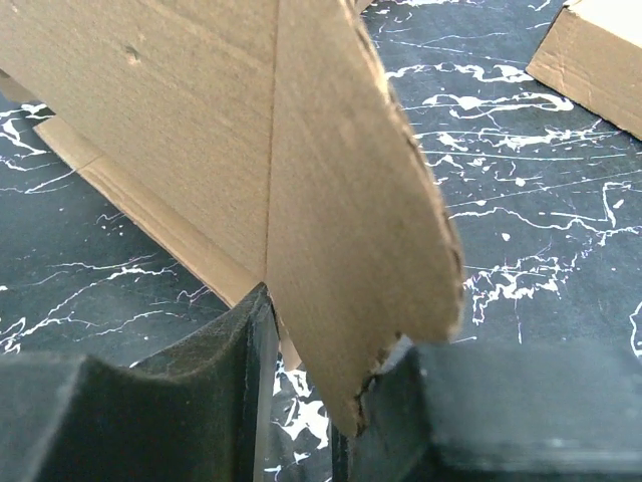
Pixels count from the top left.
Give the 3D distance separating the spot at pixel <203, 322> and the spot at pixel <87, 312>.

5.8cm

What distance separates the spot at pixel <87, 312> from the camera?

19.4cm

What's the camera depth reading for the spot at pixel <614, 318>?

21.1cm

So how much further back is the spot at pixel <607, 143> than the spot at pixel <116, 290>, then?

8.4cm

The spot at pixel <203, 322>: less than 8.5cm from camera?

no

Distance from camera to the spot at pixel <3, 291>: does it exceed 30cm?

no

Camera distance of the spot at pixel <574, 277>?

22.4cm

